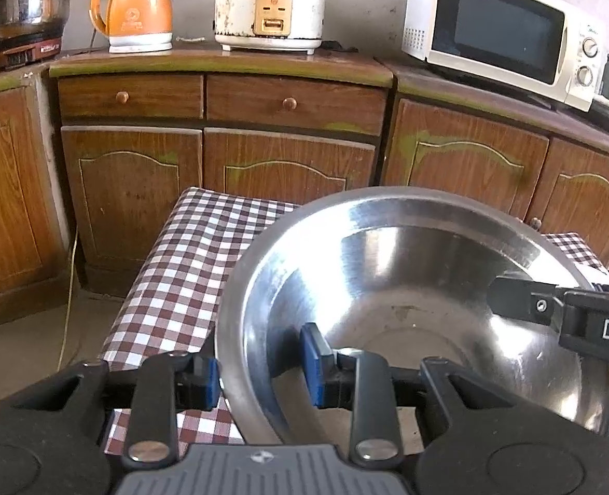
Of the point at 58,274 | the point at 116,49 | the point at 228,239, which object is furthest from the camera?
the point at 58,274

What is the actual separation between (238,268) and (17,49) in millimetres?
1061

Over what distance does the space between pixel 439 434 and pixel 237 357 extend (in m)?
0.07

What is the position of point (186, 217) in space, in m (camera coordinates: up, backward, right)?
(0.050, -0.617, -0.195)

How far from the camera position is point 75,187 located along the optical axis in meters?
0.85

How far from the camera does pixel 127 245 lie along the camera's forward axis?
944mm

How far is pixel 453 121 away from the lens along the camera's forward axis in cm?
72.5

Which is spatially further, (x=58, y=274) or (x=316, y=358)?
(x=58, y=274)

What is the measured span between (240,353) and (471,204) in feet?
0.45

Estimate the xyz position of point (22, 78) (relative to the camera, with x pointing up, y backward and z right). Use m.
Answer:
(0.386, -0.632, -0.621)

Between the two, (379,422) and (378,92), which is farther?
(378,92)

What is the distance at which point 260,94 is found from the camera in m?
0.73

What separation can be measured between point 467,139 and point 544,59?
30.4 centimetres

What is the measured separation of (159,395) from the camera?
0.250 feet

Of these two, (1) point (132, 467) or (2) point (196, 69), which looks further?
(2) point (196, 69)

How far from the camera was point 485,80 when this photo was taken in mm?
774

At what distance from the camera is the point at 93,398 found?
7.2cm

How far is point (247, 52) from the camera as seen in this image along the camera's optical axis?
2.549ft

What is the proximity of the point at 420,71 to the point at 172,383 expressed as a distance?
925mm

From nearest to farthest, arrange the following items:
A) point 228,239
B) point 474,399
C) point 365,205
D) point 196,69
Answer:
point 474,399
point 365,205
point 228,239
point 196,69

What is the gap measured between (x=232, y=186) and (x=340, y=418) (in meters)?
0.74

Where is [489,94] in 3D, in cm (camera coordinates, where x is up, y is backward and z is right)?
(33.3, -73.5, 41.7)

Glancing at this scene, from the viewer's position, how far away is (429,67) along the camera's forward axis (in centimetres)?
91.9
